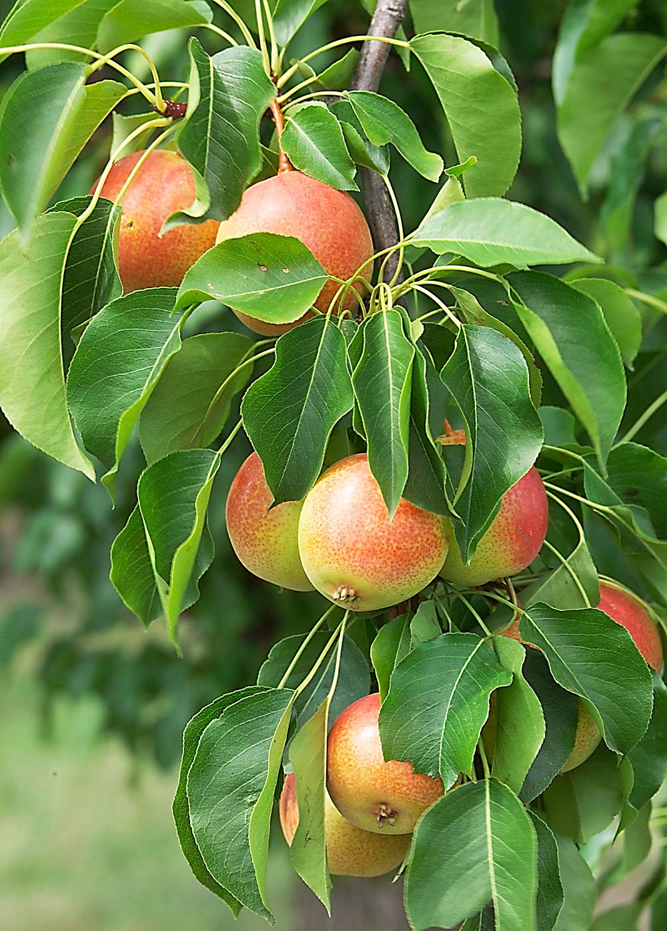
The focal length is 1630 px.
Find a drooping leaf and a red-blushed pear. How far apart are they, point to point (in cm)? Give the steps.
Drooping leaf: at (489, 427), depth ~ 64.1 cm
Red-blushed pear: at (307, 225), depth ~ 67.1 cm
Difference in the image plane ~ 11.1 cm
Depth difference = 67.1 - 64.1 = 3.0 cm
Total distance = sqrt(difference in the image plane**2 + depth difference**2) = sqrt(11.1**2 + 3.0**2) = 11.5 cm
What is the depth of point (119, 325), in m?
0.665
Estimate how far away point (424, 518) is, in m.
0.651
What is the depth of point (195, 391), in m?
0.705
